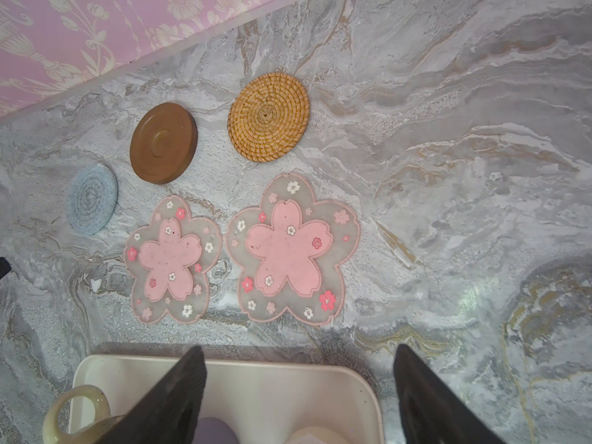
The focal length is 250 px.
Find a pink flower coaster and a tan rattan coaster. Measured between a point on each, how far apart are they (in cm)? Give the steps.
Pink flower coaster: pixel (291, 240), depth ≈ 27.2 cm
Tan rattan coaster: pixel (269, 115), depth ≈ 30.3 cm
Difference across the image ≈ 14.1 cm
Depth difference = 30.3 - 27.2 = 3.1 cm
Straight-line distance = sqrt(difference across the image^2 + depth difference^2) = sqrt(14.1^2 + 3.1^2) = 14.4 cm
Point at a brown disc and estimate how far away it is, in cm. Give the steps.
Location: (163, 147)
Edges: (146, 180), (180, 106)
Apparent size = sqrt((180 - 146)^2 + (180 - 106)^2) = 81 px
Real size ≈ 10.7 cm
Distance = focal length * real size / apparent size = 250 * 10.7 / 81 = 33.0 cm
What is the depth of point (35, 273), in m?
0.40
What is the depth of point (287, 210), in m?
0.28
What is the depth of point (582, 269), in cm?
19.4
